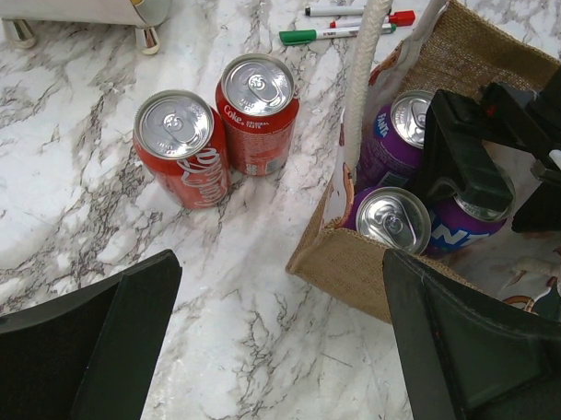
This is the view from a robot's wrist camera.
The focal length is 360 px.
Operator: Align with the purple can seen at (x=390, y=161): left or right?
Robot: I'm going with right.
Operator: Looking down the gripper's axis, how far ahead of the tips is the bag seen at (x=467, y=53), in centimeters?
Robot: I'd say 20.2cm.
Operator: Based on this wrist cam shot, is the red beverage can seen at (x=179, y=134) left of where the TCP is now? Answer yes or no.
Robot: Yes.
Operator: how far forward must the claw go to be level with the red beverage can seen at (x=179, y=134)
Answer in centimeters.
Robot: About 11.9cm along the axis.
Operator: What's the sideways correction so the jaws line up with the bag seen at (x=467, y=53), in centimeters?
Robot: Should be 14.6cm to the right.
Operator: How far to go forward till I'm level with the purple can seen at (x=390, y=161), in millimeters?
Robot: About 122mm along the axis.
